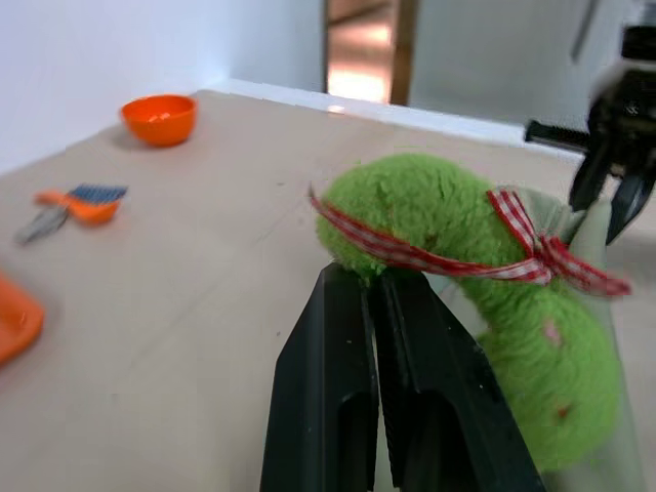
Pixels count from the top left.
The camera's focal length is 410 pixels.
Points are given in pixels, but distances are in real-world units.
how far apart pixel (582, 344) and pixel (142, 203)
46.8 cm.
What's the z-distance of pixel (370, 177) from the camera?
8.7 cm.
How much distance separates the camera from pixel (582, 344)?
8.3 cm.
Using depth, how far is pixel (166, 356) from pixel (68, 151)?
44.2 cm.
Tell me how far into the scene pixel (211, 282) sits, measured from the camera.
35.9 cm.
